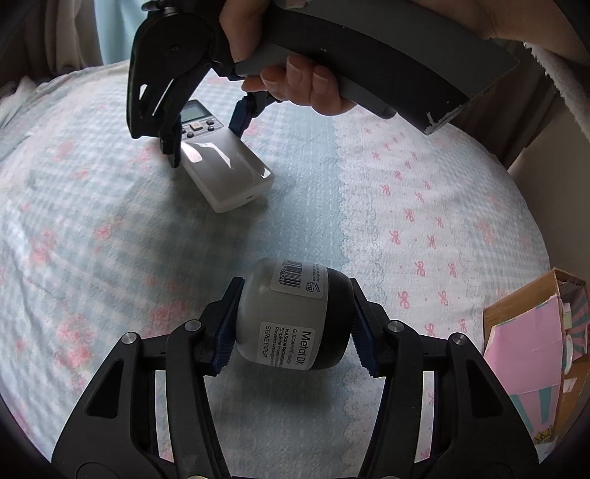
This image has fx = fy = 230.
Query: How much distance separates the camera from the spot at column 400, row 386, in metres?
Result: roughly 0.046 metres
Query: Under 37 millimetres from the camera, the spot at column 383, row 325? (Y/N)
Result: N
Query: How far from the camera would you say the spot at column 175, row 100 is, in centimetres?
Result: roughly 11.5 centimetres
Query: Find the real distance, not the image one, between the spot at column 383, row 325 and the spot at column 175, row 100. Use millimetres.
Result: roughly 166 millimetres
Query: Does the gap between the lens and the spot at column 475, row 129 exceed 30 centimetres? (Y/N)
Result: Y
